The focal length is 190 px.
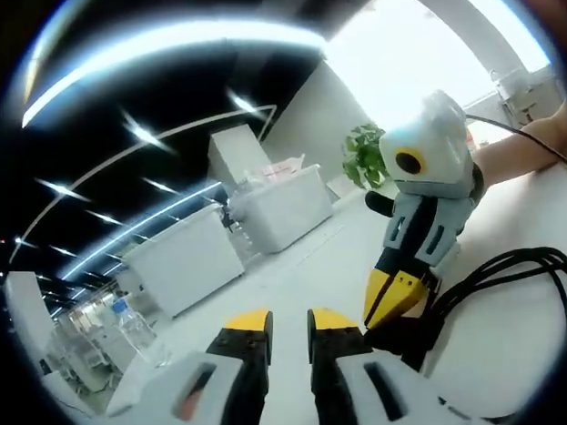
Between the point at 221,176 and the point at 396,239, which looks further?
the point at 221,176

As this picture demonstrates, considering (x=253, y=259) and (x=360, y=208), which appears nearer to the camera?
(x=360, y=208)

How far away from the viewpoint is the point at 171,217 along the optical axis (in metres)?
4.269

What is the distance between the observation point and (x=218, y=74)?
1.941 m

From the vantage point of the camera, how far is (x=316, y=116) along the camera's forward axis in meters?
2.863

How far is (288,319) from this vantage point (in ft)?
0.762

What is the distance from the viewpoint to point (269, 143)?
4.155 metres

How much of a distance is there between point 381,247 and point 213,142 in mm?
3197

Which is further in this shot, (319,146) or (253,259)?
(319,146)

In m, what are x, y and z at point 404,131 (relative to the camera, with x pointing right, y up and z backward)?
(0.089, 0.061, -0.113)

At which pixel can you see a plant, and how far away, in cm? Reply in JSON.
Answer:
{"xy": [367, 155], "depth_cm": 83.1}

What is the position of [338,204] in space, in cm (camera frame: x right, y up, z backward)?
(33.4, 5.1, -114.4)

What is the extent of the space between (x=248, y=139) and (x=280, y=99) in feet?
3.182

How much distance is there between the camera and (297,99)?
2992mm

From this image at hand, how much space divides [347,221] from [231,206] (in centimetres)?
51.2

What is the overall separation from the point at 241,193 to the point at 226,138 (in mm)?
2583

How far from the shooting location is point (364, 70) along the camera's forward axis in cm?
186.1

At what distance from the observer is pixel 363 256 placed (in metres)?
0.295
